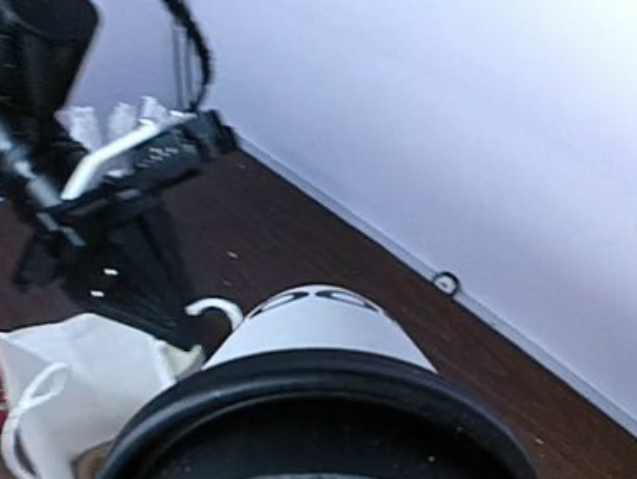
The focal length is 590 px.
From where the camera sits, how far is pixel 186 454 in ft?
0.274

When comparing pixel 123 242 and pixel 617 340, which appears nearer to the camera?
pixel 123 242

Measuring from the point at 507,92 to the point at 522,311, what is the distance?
29.2 centimetres

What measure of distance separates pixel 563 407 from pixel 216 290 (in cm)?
47.4

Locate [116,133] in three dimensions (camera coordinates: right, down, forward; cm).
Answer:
(-24.5, -13.1, 67.6)

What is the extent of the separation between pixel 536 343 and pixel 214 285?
0.441 meters

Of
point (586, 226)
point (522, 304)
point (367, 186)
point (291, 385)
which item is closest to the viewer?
point (291, 385)

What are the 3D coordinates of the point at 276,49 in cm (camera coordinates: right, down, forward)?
(-6.5, -29.9, 88.7)

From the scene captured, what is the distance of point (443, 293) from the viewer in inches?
31.12

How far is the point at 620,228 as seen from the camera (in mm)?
590

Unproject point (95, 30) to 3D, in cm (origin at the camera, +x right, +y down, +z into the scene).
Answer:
(-12.3, -11.8, 29.6)

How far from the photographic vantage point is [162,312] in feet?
1.068

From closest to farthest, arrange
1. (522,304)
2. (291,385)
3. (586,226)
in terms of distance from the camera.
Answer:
(291,385) → (586,226) → (522,304)

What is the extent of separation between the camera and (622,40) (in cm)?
50.5

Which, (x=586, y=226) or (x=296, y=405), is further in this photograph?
(x=586, y=226)

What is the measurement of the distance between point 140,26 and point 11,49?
76.4 centimetres

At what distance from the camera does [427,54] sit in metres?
0.691

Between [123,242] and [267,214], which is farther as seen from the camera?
[267,214]

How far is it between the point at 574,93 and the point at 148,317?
0.487 meters

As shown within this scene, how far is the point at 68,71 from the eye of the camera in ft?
0.966

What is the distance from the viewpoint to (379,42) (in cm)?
73.4

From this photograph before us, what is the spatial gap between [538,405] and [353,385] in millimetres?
662

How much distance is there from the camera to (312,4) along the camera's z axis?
790mm
